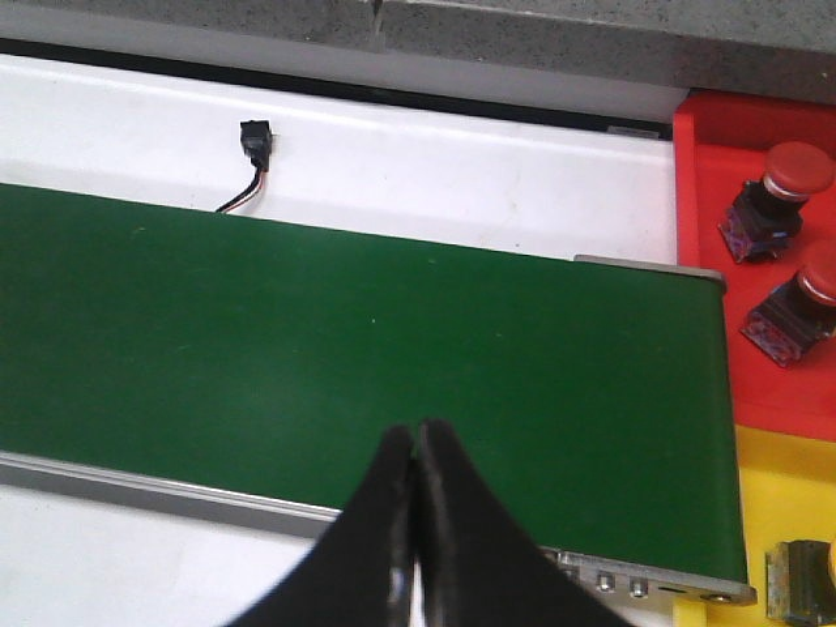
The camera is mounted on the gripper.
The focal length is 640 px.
**Where's the red tray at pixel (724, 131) relative to the claw, left or right?**
right

**Where's the red button at pixel (800, 166) relative to the claw, left or right?**
right

**Range to the red button at pixel (800, 166)? Measure in cm.**
36.0

